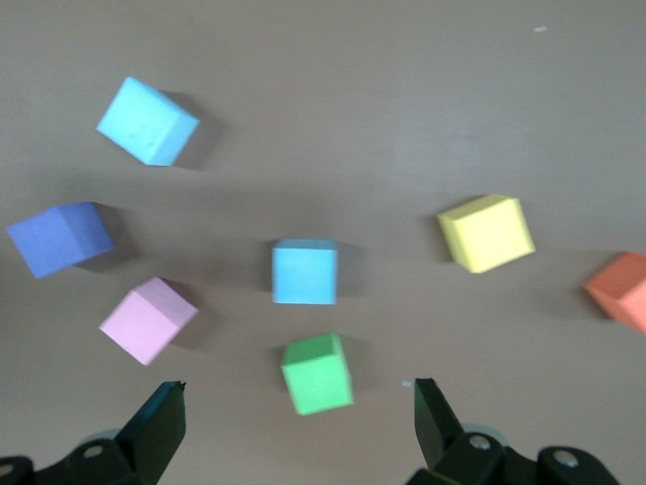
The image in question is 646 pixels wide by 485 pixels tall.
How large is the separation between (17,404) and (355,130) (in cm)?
54.2

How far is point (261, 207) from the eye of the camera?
44.9cm

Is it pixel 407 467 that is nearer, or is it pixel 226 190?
pixel 226 190

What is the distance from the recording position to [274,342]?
1.579 ft

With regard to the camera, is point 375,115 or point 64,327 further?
point 64,327

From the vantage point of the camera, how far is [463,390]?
0.492 m

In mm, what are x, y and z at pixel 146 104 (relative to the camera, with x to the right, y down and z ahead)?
(-170, -133, 370)

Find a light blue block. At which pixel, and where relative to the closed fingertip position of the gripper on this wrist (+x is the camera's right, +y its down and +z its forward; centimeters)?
[304, 273], offset (-1.1, -3.0, 23.9)

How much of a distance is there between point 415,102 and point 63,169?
405 millimetres

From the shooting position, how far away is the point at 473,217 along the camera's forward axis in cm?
39.1

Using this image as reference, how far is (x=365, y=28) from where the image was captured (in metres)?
0.412

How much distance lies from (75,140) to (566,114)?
1.802 ft

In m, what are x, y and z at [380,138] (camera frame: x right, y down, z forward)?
(0.060, -0.117, 0.433)

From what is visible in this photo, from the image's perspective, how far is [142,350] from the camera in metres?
0.419

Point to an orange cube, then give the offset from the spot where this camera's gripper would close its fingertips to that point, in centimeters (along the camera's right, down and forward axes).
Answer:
(622, 290), offset (33.2, -1.0, 25.4)

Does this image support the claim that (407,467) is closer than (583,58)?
No

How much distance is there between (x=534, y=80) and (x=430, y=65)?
0.377ft

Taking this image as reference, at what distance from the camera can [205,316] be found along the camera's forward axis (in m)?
0.475

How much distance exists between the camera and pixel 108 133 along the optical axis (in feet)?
1.240

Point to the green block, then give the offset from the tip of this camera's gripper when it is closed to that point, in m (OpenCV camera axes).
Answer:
(318, 373), offset (0.003, 0.080, 0.260)

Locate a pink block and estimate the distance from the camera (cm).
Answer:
(148, 319), 41.3 cm
